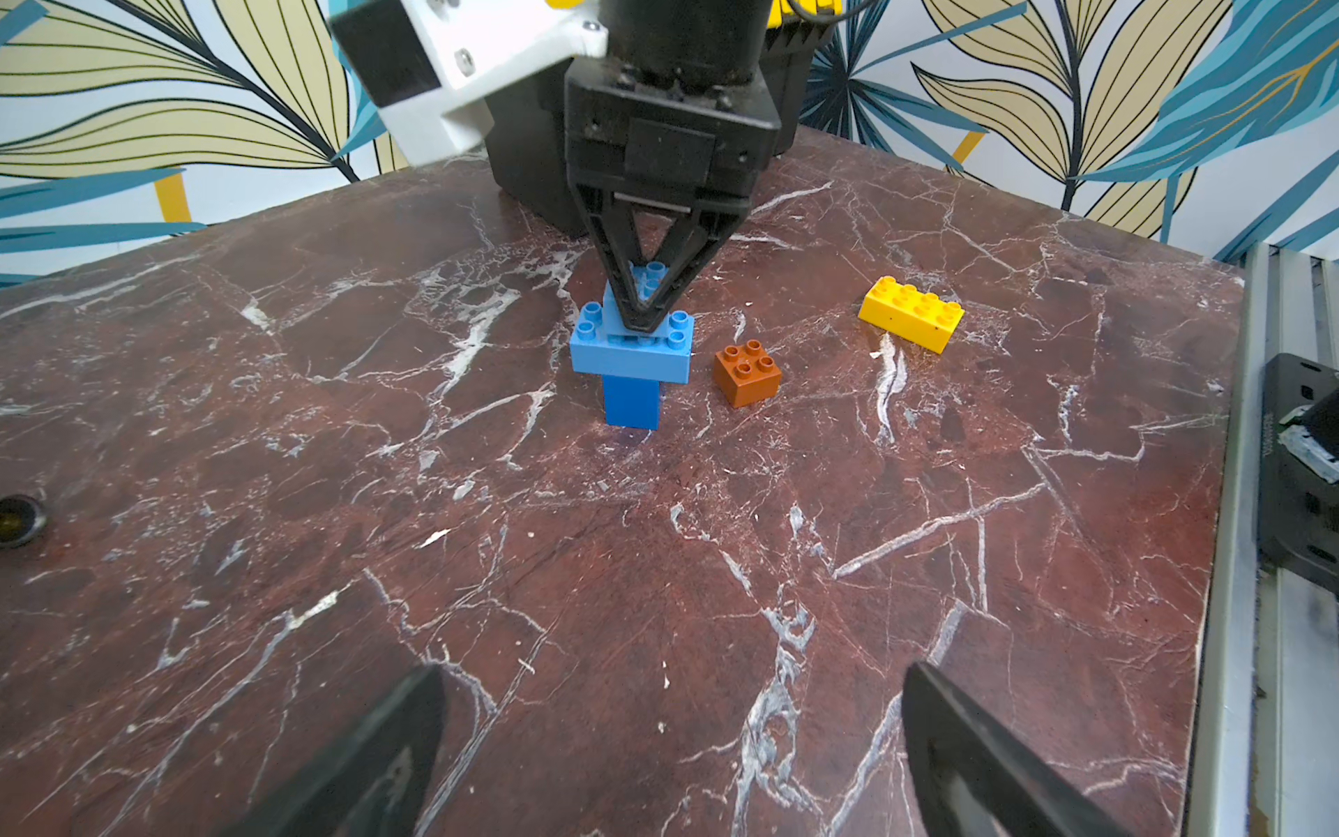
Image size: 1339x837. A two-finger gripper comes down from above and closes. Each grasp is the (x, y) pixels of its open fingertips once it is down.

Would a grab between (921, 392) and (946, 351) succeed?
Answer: No

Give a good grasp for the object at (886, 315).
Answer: [[851, 315], [964, 330]]

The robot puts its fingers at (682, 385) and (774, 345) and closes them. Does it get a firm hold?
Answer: No

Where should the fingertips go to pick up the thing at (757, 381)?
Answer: [[704, 363], [780, 407]]

